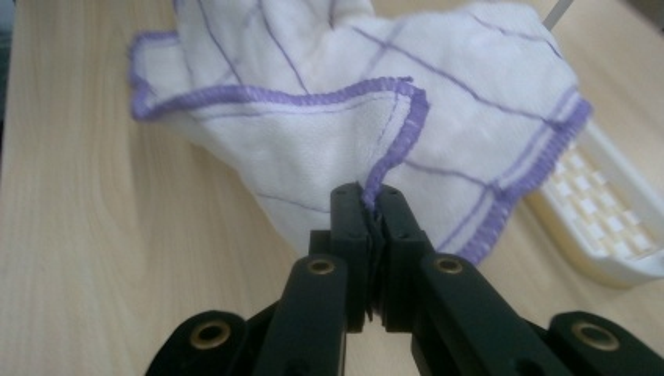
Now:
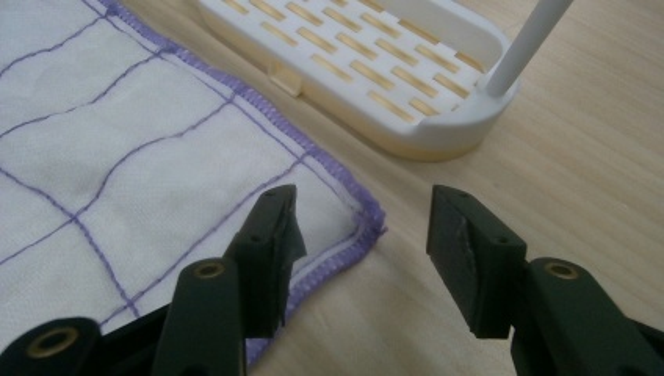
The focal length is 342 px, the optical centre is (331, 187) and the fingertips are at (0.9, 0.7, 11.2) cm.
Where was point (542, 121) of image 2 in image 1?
out of view
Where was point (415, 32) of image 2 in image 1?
[614, 196]
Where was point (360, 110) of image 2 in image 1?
[567, 229]
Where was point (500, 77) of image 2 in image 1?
out of view
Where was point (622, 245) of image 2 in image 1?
out of view
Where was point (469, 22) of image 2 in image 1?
[659, 210]
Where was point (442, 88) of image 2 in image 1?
[623, 240]
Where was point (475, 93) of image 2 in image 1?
[645, 255]
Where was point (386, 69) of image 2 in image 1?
[588, 210]
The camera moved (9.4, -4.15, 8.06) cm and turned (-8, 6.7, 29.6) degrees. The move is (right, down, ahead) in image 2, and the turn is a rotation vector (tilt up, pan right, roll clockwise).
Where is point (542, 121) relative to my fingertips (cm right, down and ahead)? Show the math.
Match in image 1: out of view, so can't triangulate
Depth ≈ 15.2 cm
Right of the camera = (x − centre x) × depth ÷ focal length = (542 − 331) × 15.2 ÷ 342 = 9.4 cm
Down from the camera = (y − centre y) × depth ÷ focal length = (121 − 187) × 15.2 ÷ 342 = -2.9 cm
Offset = (right, down, depth) − fingertips = (9.4, -2.9, 15.2) − (0.9, 0.7, 11.2) = (8.5, -3.6, 4.0) cm
Between the fingers? no
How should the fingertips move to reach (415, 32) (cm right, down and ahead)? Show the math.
Match in image 1: (614, 196)
Lens distortion: small
With the camera's turn undone = (614, 196) rotated by (8, -6.7, -29.6) degrees = (520, 26)
Disparity in x = 520 − 415 = 105 px
Pixels from centre = 520 − 331 = 189 px
Depth = (focal length × move right − pixels from centre × move ahead) ÷ disparity = (342 × 9.4 − 189 × 8.06) ÷ 105 = (3214.8 − 1523.34) ÷ 105 = 1691.46 ÷ 105 = 16.1 cm
Right of the camera = (x − centre x) × depth ÷ focal length = (415 − 331) × 16.1 ÷ 342 = 4.0 cm
Down from the camera = (y − centre y) × depth ÷ focal length = (32 − 187) × 16.1 ÷ 342 = -7.3 cm
Offset = (right, down, depth) − fingertips = (4.0, -7.3, 16.1) − (0.9, 0.7, 11.2) = (3.1, -8.0, 4.9) cm
Between the fingers? no
